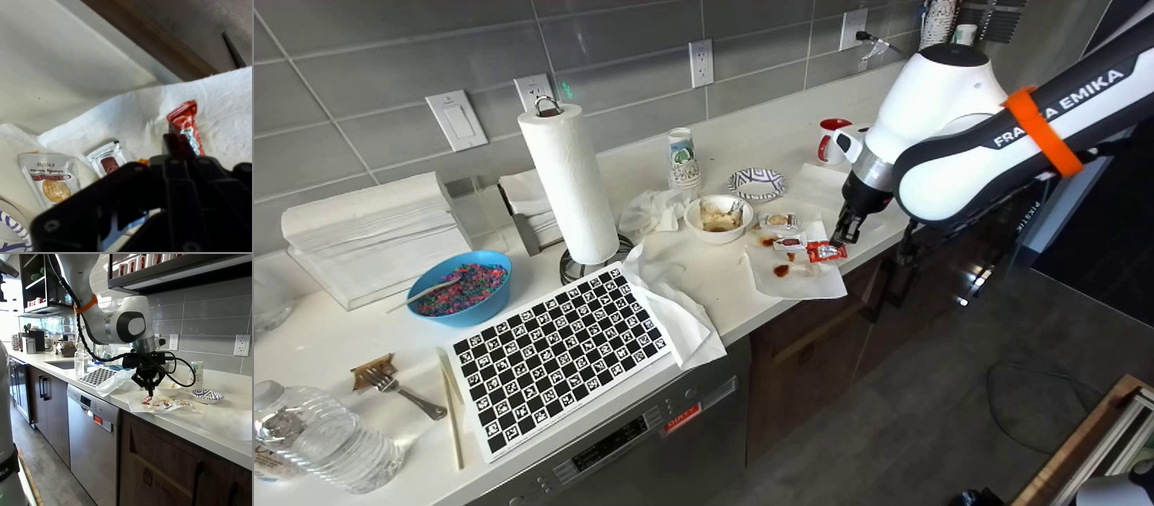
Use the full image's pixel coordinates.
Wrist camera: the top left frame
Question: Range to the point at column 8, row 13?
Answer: approx. 21.1 centimeters

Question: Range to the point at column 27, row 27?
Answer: approx. 21.5 centimeters

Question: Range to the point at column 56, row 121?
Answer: approx. 26.3 centimeters

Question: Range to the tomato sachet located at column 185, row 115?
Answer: approx. 16.0 centimeters

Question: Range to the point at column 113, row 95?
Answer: approx. 23.6 centimeters

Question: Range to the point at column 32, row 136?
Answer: approx. 27.5 centimeters

